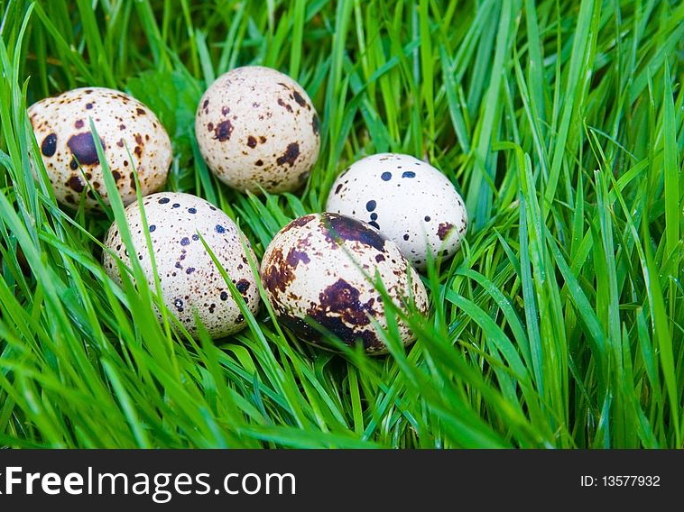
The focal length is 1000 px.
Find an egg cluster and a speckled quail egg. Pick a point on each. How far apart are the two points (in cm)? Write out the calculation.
Egg cluster: pixel (255, 156), depth: about 20.9 cm
Speckled quail egg: pixel (337, 279), depth: about 18.4 cm
Difference across the image: about 2.9 cm
Depth difference = 20.9 - 18.4 = 2.5 cm
Total distance = sqrt(difference across the image^2 + depth difference^2) = sqrt(2.9^2 + 2.5^2) = 3.8 cm
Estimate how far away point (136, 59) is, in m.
0.245
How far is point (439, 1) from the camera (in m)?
0.242
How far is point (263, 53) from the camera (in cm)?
23.5
